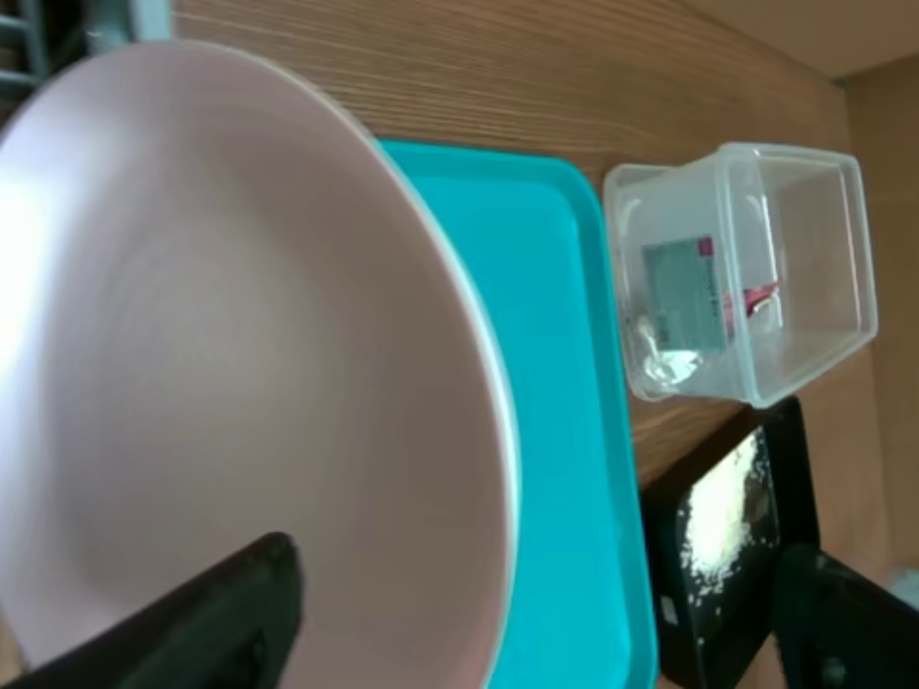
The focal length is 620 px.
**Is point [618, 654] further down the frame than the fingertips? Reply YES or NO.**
YES

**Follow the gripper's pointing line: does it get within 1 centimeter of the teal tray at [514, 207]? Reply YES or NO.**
NO

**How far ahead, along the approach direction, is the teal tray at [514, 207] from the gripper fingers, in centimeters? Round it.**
roughly 33 centimeters

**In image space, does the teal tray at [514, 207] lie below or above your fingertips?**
above

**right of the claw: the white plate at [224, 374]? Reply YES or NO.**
NO

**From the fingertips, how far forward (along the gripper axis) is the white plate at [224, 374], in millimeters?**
roughly 63 millimeters

